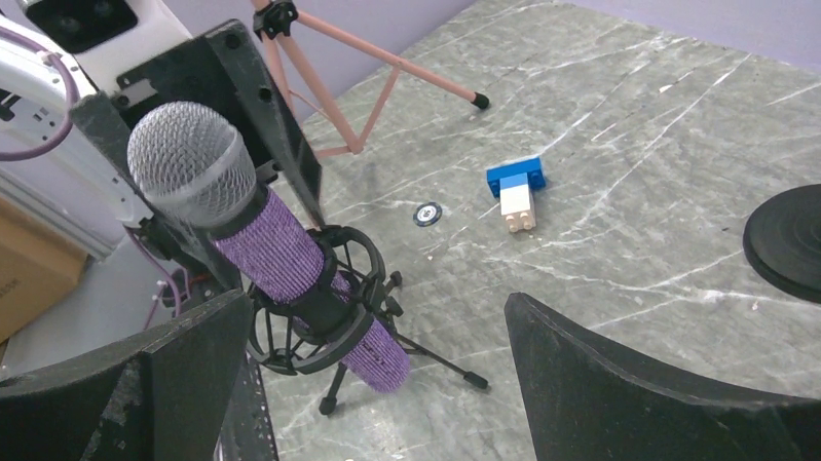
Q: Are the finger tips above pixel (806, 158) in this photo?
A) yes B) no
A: B
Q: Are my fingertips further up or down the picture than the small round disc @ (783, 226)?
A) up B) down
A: B
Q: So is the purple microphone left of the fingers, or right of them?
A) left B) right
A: A
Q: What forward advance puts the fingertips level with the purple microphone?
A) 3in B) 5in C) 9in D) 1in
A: A
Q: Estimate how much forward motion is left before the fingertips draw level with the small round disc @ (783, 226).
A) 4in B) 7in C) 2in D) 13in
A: B
